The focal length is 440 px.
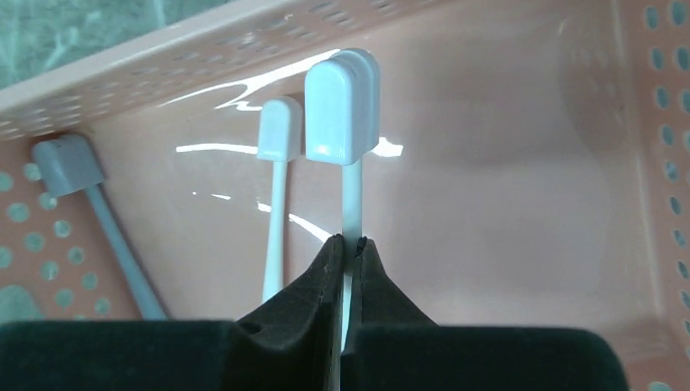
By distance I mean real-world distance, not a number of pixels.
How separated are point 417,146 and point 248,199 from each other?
8.6 centimetres

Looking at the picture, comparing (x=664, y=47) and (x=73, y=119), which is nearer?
(x=664, y=47)

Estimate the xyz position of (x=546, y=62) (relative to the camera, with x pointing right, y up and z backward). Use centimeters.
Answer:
(8.4, 5.5, -17.7)

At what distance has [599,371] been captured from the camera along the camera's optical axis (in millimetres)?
31

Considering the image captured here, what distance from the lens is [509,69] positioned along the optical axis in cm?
18.0

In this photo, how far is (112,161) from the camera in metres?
0.224

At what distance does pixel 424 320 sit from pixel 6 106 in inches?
5.39

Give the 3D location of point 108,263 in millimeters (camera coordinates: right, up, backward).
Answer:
(-125, -36, -237)

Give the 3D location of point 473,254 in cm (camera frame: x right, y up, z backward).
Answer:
(6.2, -2.9, -20.8)

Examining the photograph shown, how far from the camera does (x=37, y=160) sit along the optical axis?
204 mm

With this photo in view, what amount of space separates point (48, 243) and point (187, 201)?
6.3cm

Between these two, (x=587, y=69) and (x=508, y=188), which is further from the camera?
(x=508, y=188)

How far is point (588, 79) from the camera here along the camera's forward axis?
0.176 meters

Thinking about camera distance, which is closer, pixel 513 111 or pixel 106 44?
pixel 513 111

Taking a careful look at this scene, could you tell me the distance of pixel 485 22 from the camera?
0.576 ft

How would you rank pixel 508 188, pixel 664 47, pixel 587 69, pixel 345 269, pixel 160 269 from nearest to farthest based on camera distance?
pixel 345 269, pixel 664 47, pixel 587 69, pixel 508 188, pixel 160 269

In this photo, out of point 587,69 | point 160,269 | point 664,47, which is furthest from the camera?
point 160,269

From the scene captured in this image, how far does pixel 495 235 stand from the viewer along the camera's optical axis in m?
0.203

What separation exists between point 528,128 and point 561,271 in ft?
0.237

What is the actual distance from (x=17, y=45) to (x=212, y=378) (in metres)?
0.252

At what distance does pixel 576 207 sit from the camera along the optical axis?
0.634ft

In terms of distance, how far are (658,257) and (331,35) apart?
17.4cm

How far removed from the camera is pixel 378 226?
0.211 m
